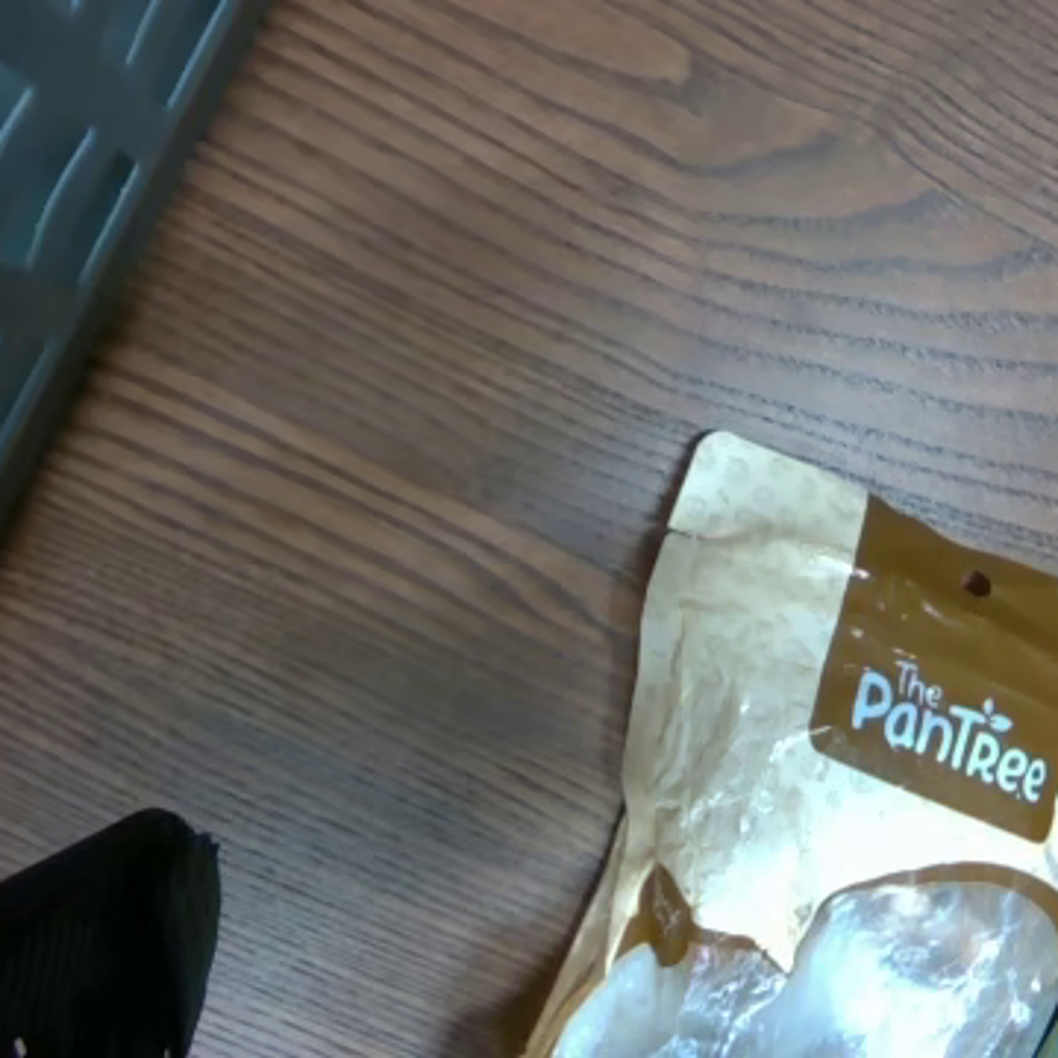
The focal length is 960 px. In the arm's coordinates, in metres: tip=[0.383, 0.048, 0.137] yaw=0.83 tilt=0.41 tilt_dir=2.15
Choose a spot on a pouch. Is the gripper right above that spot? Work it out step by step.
Pouch: at (950, 733)
Spot straight below the gripper: (591, 633)
Gap right in the image ~ 0.081 m
Gap up in the image ~ -0.018 m
Image right, in the arm's axes = (cos(yaw), sin(yaw)) = (cos(0.83), sin(0.83)) = (0.675, 0.738)
Image up, in the arm's axes = (-sin(yaw), cos(yaw)) = (-0.738, 0.675)
Move = gap right * image right + gap up * image up = 0.081 * (0.675, 0.738) + (-0.018) * (-0.738, 0.675) = (0.068, 0.048) m
Target = tip + move = (0.383, 0.048) + (0.068, 0.048) = (0.451, 0.096) m
Distance to move = sqrt(0.068**2 + 0.048**2) = 0.083 m
Lined up (within 0.02 m)? 0.083 >= 0.02, so no
